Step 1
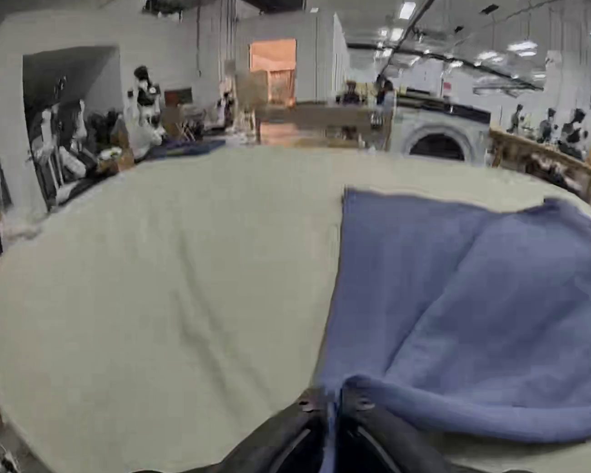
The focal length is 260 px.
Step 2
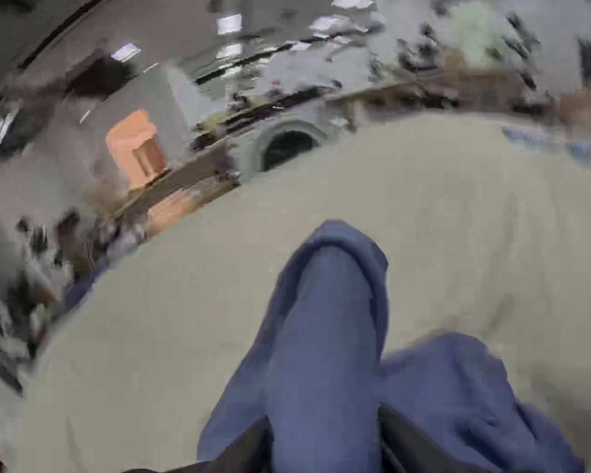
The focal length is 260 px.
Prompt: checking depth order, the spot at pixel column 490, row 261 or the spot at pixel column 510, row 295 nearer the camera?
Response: spot at pixel column 510, row 295

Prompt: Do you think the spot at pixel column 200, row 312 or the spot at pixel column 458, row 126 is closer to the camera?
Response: spot at pixel column 200, row 312

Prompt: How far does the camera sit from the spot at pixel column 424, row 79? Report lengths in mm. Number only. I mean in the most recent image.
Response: 1350

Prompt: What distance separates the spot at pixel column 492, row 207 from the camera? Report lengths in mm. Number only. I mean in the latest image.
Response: 294

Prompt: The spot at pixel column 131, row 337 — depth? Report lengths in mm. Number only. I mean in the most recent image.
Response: 415

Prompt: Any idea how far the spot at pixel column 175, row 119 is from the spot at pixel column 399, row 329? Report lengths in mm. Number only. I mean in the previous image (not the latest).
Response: 4848

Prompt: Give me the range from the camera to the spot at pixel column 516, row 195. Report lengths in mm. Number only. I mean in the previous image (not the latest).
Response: 559

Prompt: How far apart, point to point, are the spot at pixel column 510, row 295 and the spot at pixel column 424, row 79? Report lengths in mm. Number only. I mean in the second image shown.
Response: 1707

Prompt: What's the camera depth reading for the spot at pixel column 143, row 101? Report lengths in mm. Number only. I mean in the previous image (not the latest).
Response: 2900

